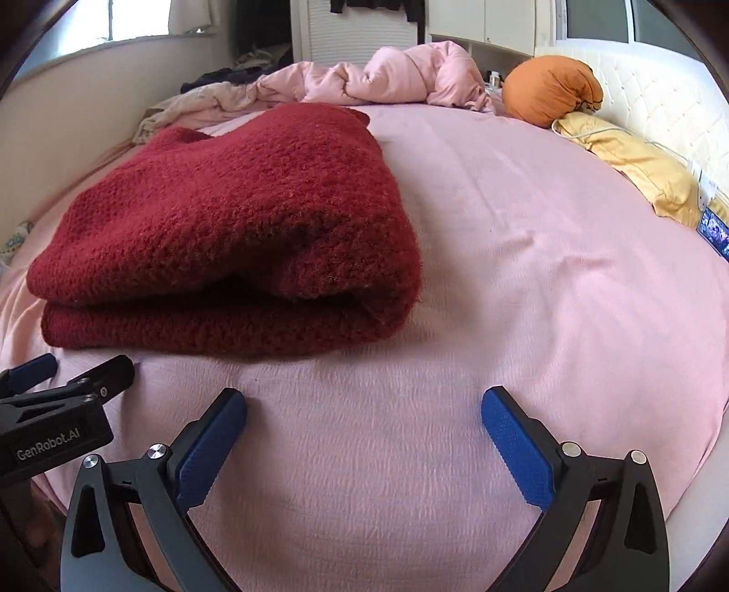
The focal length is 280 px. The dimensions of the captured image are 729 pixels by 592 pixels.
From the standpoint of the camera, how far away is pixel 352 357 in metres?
0.12

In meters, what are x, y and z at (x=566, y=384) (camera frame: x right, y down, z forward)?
(0.097, 0.036, 0.106)

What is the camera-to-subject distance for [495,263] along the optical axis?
0.538 ft

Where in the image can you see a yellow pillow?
(638,164)

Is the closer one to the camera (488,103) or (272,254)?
(272,254)

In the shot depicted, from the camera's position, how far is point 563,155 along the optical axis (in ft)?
1.27

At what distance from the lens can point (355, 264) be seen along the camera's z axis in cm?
9.6

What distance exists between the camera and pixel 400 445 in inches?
3.79

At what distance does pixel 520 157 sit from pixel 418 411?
414 mm

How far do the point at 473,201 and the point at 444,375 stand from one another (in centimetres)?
17.5

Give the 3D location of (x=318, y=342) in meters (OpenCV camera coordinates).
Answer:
(-0.020, 0.014, 0.119)

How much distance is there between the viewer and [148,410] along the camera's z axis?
0.10 metres

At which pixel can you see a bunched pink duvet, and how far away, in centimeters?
(392, 78), 65.8 centimeters

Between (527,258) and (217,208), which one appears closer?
(217,208)

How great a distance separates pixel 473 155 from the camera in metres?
0.32

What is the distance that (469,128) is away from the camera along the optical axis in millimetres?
458

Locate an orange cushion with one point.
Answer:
(551, 89)

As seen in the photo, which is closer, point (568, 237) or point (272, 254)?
point (272, 254)

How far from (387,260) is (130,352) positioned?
15.6 cm

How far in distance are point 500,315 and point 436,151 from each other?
0.29m
